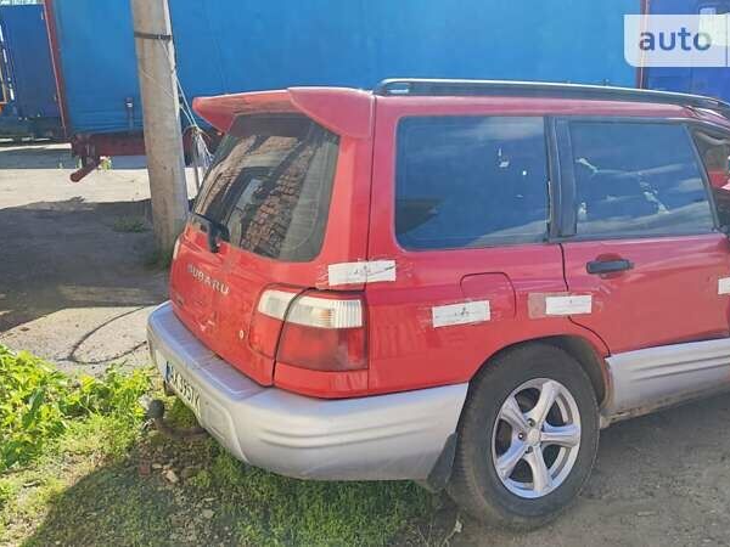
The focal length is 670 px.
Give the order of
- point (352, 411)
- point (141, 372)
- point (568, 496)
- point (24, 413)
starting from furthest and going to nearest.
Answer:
point (141, 372)
point (24, 413)
point (568, 496)
point (352, 411)

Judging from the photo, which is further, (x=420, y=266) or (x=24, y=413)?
(x=24, y=413)

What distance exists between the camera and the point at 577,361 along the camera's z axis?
2.83 meters

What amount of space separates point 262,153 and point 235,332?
0.75 meters

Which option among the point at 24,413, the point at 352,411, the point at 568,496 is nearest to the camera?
the point at 352,411

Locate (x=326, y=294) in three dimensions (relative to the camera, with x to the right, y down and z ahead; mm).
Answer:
(-131, 73, 2284)

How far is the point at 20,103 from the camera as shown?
15772 mm

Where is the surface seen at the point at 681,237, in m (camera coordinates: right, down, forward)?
(1.43, -0.16, 3.00)

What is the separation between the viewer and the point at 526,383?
2662mm

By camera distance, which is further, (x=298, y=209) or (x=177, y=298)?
(x=177, y=298)

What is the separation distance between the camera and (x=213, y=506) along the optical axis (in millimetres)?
2877

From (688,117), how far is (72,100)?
26.5 feet

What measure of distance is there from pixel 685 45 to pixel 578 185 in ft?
27.5

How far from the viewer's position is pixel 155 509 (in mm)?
2853

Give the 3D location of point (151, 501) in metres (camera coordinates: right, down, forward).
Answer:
(-0.93, 0.99, 2.92)

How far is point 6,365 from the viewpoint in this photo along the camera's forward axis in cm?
391

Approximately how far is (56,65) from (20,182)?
4393 millimetres

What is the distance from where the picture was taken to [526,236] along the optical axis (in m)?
2.62

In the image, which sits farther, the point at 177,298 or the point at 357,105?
the point at 177,298

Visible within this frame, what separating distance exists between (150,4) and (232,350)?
440 centimetres

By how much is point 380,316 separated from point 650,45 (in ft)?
31.3

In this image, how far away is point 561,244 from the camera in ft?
8.78

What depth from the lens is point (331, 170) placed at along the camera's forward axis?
2.35 metres
